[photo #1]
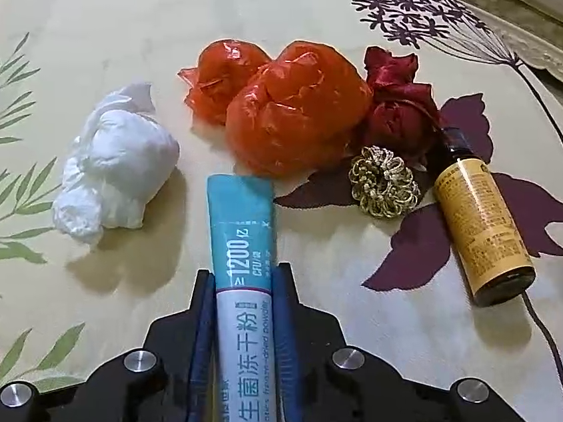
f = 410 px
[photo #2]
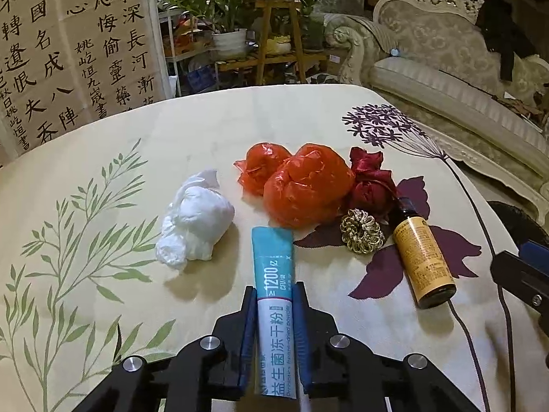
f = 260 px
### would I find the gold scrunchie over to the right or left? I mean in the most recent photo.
right

